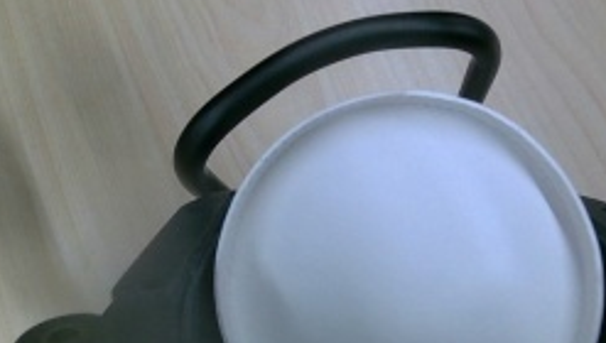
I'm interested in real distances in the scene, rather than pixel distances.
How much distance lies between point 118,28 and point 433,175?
0.214 meters

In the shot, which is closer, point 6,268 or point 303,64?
point 303,64

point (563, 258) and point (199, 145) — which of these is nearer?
point (563, 258)

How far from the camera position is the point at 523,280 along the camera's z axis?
6.9 cm

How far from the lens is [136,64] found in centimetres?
24.4

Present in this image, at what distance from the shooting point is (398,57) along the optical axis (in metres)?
0.230

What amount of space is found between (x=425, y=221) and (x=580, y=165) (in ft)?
0.560

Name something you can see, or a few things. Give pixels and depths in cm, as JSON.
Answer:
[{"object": "top white cup", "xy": [413, 280], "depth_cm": 7.0}]

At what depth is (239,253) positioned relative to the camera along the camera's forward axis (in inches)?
2.99

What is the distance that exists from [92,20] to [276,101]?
3.69 inches

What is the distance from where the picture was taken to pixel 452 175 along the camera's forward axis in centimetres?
7.1

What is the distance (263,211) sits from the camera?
76 millimetres

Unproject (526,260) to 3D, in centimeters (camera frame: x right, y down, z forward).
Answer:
(3.0, 1.2, 6.9)

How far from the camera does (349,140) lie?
74 millimetres

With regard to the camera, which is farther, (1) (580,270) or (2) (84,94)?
(2) (84,94)

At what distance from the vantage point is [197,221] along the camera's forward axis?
86 millimetres

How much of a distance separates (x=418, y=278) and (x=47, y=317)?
20.0 centimetres

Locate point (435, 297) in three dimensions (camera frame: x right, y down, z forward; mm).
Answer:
(18, 17, 69)
